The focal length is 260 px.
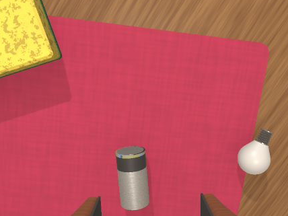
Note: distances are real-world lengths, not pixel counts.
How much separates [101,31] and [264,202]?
22.3cm

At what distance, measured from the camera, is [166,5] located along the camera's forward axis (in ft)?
0.734

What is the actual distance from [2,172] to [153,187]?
0.461 feet

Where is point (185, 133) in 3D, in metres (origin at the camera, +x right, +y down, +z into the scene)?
(0.038, 0.024, 0.238)

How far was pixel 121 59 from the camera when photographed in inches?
8.96

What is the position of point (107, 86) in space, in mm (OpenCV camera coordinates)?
(-32, -18, 231)

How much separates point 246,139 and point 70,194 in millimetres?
174

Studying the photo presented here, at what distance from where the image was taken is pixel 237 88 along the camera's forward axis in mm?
233

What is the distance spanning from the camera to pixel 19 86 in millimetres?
229

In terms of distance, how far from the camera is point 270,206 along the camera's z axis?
253 mm

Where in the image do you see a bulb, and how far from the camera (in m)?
(256, 154), 0.217 m

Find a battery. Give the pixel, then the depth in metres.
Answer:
(132, 177), 0.216 metres

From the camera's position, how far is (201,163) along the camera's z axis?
0.243 metres

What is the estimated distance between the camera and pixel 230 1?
0.225m

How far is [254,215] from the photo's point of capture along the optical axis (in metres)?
0.254
